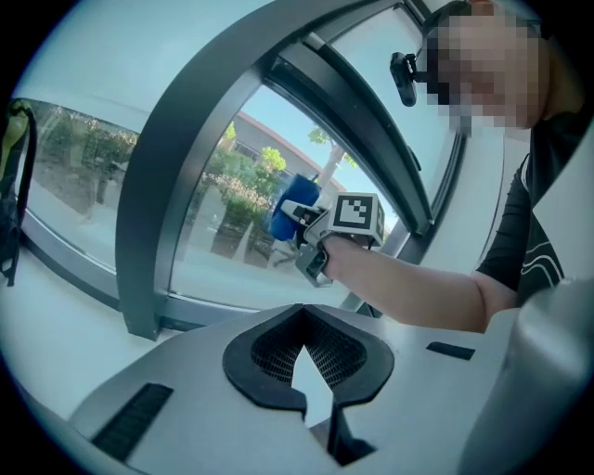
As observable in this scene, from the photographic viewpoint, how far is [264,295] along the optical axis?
457mm

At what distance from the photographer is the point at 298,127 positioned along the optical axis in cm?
27.9

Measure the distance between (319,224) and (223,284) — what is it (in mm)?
340

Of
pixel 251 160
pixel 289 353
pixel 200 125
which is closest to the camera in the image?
pixel 289 353

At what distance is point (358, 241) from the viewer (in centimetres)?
20.2

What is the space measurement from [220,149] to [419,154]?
2.281 feet

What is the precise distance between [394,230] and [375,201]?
602mm

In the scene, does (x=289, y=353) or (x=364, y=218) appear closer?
(x=289, y=353)

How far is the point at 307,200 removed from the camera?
28.5cm

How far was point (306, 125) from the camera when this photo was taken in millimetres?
282

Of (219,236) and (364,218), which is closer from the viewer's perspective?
(364,218)

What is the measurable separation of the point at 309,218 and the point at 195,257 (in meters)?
0.297

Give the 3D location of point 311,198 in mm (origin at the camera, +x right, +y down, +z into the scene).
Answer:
(24, -80, 285)

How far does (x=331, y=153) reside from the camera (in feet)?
1.120

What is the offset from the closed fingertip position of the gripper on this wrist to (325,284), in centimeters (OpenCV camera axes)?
(3.5, 2.7, 11.9)

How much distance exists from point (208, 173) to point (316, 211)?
0.232m

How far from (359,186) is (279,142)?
28.8 centimetres

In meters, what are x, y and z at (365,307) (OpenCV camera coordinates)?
(0.377, 0.410, 0.720)

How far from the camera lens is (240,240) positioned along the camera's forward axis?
1.127 ft

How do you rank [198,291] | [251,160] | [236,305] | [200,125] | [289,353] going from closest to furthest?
[289,353] < [200,125] < [251,160] < [198,291] < [236,305]

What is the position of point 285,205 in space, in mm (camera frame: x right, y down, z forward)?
(-29, -62, 276)

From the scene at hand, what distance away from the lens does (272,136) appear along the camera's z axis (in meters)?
0.272

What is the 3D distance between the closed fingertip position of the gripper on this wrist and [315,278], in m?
0.114

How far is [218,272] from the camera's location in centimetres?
35.0

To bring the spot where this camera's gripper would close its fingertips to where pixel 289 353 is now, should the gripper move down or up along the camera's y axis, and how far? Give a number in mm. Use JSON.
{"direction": "down", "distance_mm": 31}

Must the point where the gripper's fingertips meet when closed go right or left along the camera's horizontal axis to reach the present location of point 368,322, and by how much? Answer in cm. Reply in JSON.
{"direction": "right", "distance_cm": 3.4}
